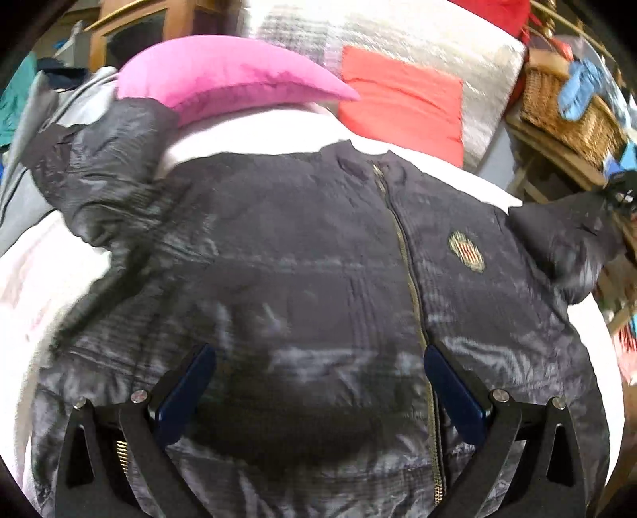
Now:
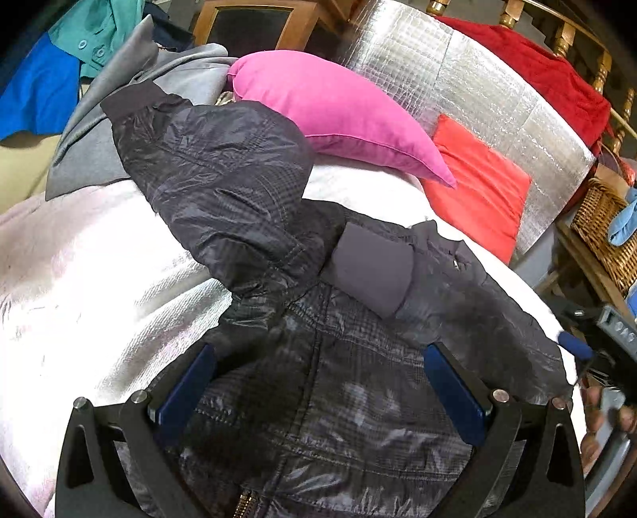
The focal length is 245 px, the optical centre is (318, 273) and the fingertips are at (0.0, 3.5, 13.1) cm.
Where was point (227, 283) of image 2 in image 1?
[89, 240]
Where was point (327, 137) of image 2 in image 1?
[193, 98]
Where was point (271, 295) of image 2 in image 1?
[127, 239]
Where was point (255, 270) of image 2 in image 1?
[111, 222]
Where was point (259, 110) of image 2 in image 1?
[126, 103]
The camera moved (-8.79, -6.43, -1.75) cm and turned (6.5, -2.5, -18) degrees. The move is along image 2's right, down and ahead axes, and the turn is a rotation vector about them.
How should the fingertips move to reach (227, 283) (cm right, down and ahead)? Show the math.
In image 1: (89, 240)
Lens distortion: too large to triangulate
Depth: about 15.1 cm
Right of the camera: about -5.8 cm
Down from the camera: about 0.6 cm
Offset = (right, down, depth) - fingertips = (-5.8, 0.6, 15.1) - (0.0, 3.5, 13.1) = (-5.8, -2.9, 2.0) cm
Is that point where the fingertips would close? no
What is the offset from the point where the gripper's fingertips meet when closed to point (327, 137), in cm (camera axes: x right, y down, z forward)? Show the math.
In image 1: (193, 98)
Lens distortion: too large to triangulate
Depth: about 26.8 cm
Right of the camera: about 1.2 cm
Down from the camera: about -16.8 cm
Offset = (right, down, depth) - fingertips = (1.2, -16.8, 26.8) - (0.0, 3.5, 13.1) = (1.2, -20.3, 13.7) cm
Is that point where the fingertips would close? no
